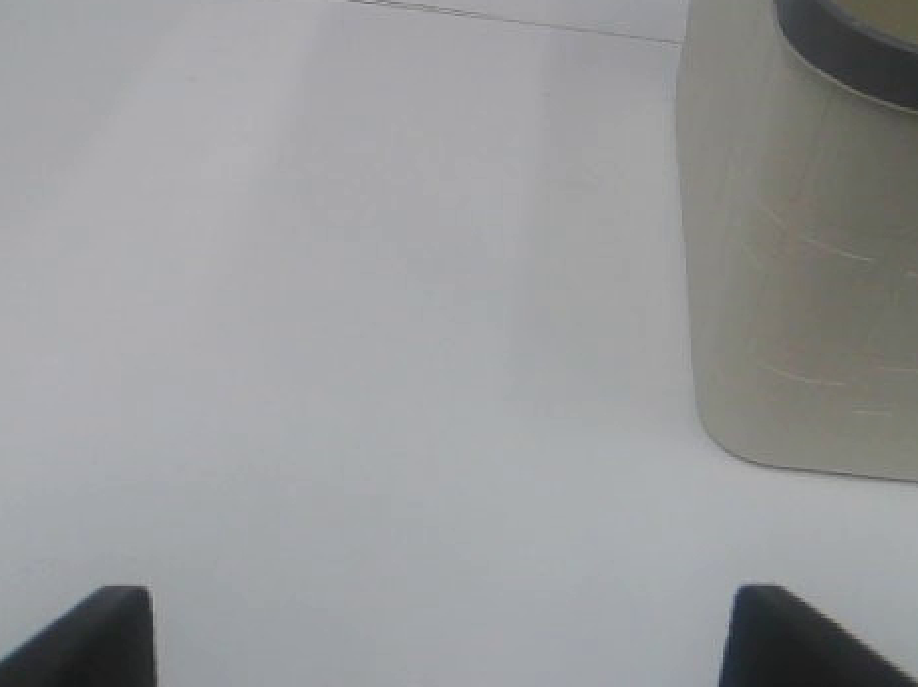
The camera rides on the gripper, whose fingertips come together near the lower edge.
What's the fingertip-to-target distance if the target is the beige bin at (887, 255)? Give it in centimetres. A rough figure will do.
About 25 centimetres
